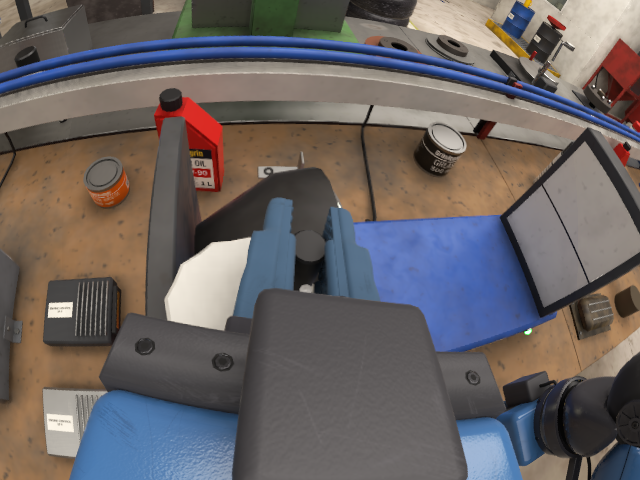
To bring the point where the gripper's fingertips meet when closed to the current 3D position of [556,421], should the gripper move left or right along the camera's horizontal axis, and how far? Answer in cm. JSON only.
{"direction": "right", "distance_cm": 18.3}

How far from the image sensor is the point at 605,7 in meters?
2.67

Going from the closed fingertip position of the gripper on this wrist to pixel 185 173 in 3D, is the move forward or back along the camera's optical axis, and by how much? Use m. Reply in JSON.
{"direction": "forward", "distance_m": 0.105}

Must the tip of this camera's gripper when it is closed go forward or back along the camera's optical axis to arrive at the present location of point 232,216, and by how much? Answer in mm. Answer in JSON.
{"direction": "forward", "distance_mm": 107}

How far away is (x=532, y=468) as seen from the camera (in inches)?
47.79

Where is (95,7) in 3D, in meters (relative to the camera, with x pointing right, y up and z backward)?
(-2.242, 2.322, -2.152)

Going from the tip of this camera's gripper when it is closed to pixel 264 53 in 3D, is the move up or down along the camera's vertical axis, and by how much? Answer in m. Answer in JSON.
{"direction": "up", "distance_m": 0.334}

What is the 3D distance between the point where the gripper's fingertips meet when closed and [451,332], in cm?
39.2

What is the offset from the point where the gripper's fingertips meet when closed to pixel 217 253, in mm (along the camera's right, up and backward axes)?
(-46, -13, -7)

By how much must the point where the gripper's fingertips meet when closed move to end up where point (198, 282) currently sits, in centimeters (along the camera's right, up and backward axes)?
(-5.4, -2.7, 0.3)

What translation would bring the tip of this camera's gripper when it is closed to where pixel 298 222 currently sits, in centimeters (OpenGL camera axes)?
(-0.9, 0.7, -8.6)

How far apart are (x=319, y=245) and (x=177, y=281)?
2.99 inches

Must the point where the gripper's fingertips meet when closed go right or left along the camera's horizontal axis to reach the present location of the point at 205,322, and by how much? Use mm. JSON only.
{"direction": "left", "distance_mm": 48}

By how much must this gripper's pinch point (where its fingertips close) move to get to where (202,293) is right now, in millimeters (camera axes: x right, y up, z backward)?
(-51, -32, 5)

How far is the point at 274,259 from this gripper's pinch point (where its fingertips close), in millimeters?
50

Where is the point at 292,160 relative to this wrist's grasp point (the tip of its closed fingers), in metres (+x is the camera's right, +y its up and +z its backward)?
(-0.051, 0.162, -0.521)

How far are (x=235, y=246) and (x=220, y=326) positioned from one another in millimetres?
43

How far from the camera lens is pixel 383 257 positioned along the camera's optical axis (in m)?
0.50

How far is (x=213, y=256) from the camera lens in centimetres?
16.3

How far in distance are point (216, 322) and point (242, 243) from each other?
0.04 metres
